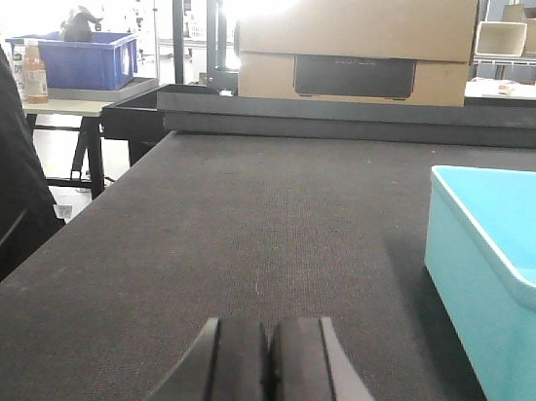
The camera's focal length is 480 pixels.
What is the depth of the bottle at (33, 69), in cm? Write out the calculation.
Actual size ≈ 19.6 cm
Opposite edges: (31, 39), (37, 102)
Size in the image = √((37 - 31)² + (102 - 39)²) = 63 px
Depth = focal length · actual size / size in the image = 480 · 19.6 / 63 = 149.3 cm
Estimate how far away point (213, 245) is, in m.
0.529
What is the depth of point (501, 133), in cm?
96.5
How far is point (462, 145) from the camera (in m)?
0.985
